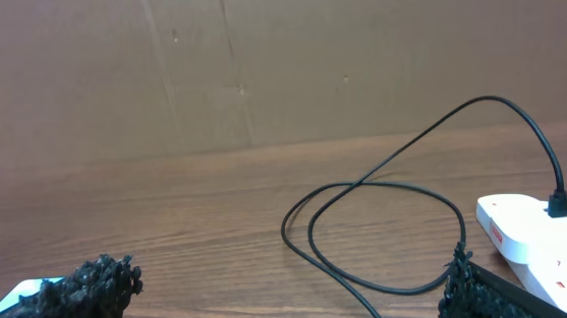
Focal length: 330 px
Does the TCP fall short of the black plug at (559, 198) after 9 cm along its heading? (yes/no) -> Yes
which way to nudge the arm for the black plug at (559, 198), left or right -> Right
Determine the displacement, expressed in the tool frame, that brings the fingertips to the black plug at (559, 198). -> 21.7 cm to the right, 7.1 cm down and 15.7 cm forward
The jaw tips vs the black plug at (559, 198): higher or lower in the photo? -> Lower
